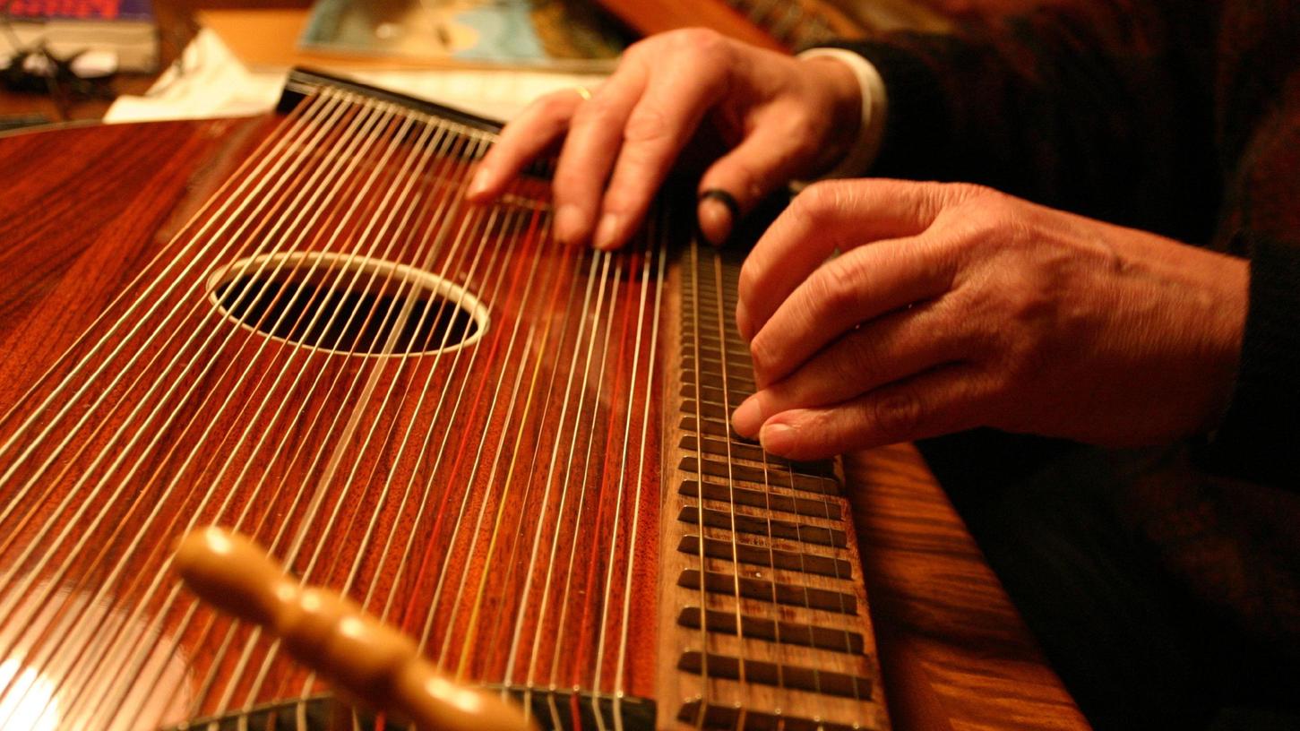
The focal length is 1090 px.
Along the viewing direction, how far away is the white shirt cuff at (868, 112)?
The camera is 464mm from the white shirt cuff at (868, 112).
